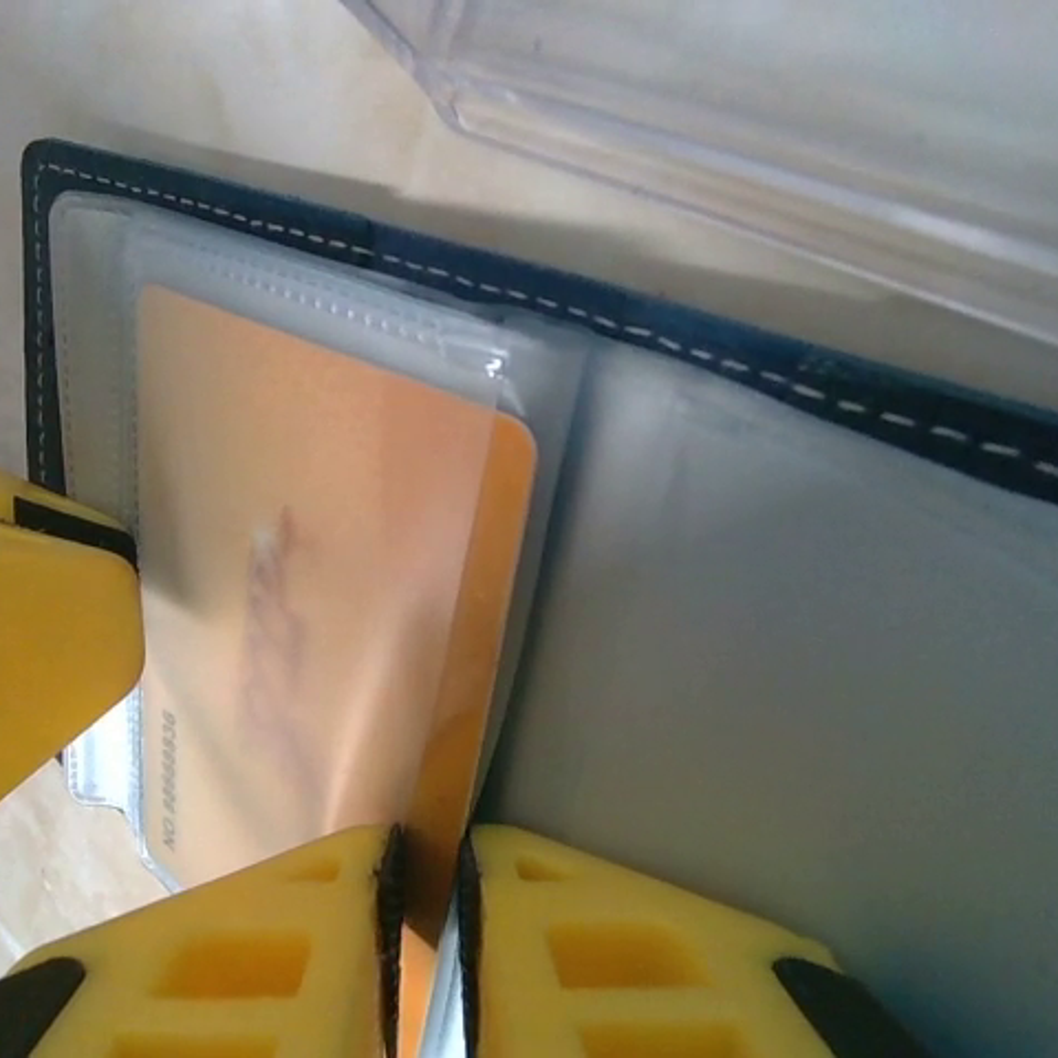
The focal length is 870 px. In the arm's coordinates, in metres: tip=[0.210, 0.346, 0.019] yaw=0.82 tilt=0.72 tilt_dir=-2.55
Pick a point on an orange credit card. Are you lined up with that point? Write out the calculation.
Orange credit card: pixel (318, 598)
Where the gripper would land if lowered vertically: (431, 866)
Gap right in the image ≈ -0.016 m
Gap up in the image ≈ 0.027 m
Image right, in the arm's axes = (cos(yaw), sin(yaw)) = (cos(0.82), sin(0.82)) = (0.682, 0.731)
Image up, in the arm's axes = (-sin(yaw), cos(yaw)) = (-0.731, 0.682)
Move = gap right × image right + gap up × image up = -0.016 × (0.682, 0.731) + 0.027 × (-0.731, 0.682) = (-0.031, 0.007) m
Goal = tip + move = (0.210, 0.346) + (-0.031, 0.007) = (0.179, 0.353) m
Length of the move = √((-0.031)² + 0.007²) = 0.032 m
Lined up (within 0.02 m)? 0.032 ≥ 0.02, so no
